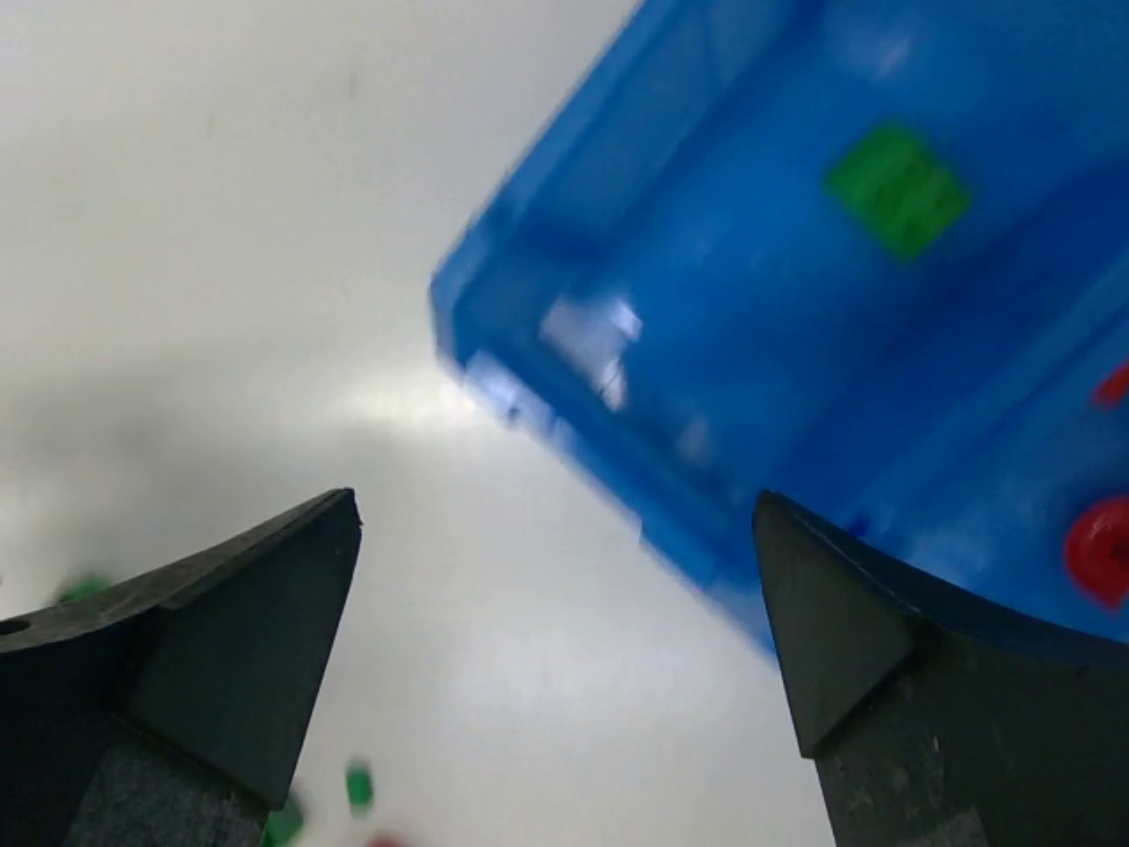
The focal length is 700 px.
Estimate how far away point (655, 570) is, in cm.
33.1
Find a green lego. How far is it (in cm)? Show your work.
Position in the image: (898, 186)
Endpoints: (856, 146), (942, 232)
Span in the image = sqrt((942 - 856)^2 + (232 - 146)^2) = 122 px
Real span ≈ 4.7 cm
Distance = focal length * real span / span in the image = 700 * 4.7 / 122 = 27.0 cm
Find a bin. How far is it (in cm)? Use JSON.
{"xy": [741, 406], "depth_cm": 30.9}
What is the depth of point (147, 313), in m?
0.37
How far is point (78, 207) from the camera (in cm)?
36.7
